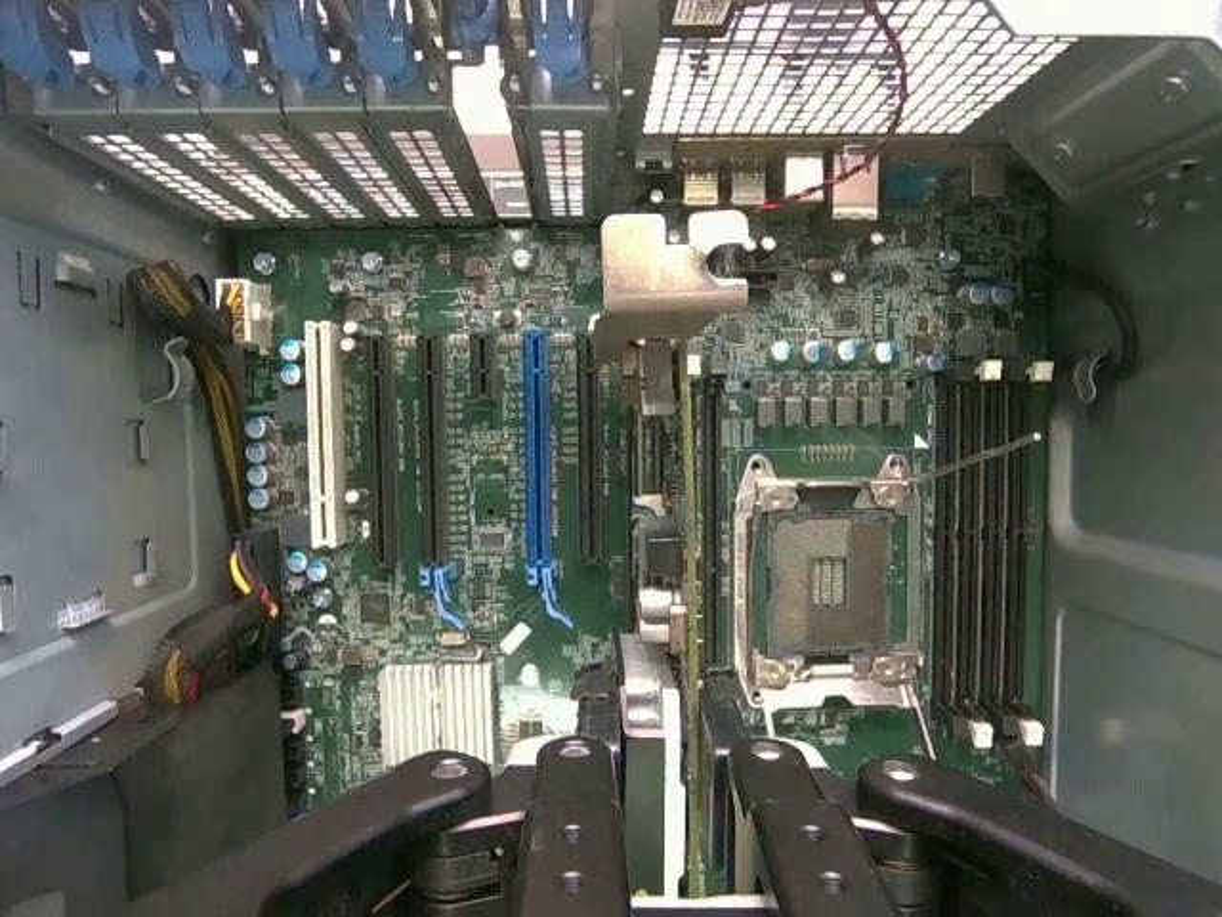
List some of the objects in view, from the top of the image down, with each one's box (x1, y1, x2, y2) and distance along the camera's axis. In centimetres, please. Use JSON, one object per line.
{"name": "green computer motherboard", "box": [241, 170, 1046, 804], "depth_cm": 30.0}
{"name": "black power cable bundle", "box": [126, 262, 279, 705], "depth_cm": 23.3}
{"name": "black power cable bundle", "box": [1050, 262, 1140, 380], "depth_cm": 26.5}
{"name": "silver heatsink", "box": [378, 661, 498, 768], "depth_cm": 29.8}

